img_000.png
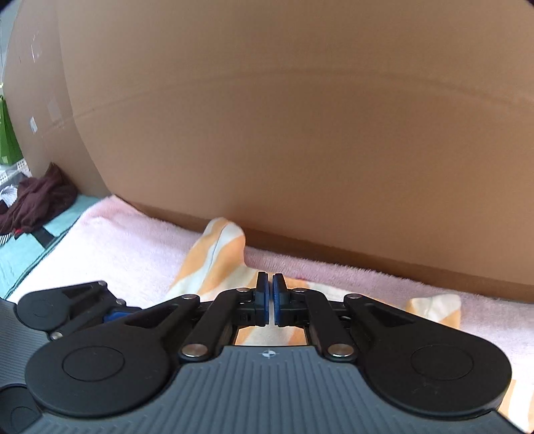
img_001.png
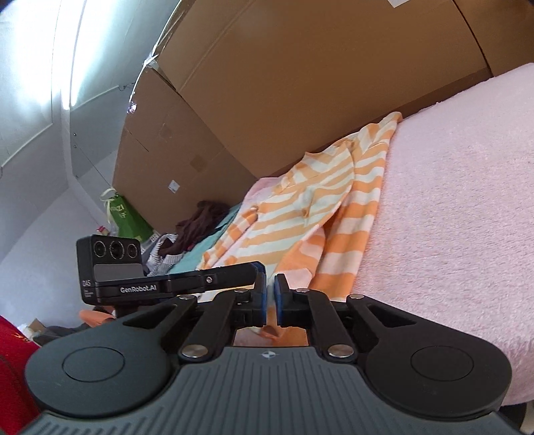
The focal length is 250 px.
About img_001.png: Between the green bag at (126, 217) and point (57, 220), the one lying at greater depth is point (57, 220).
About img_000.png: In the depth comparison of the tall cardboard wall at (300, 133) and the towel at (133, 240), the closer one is the tall cardboard wall.
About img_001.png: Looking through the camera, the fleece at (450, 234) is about 15.7 cm away.
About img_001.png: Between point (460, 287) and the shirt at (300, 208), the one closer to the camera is point (460, 287).
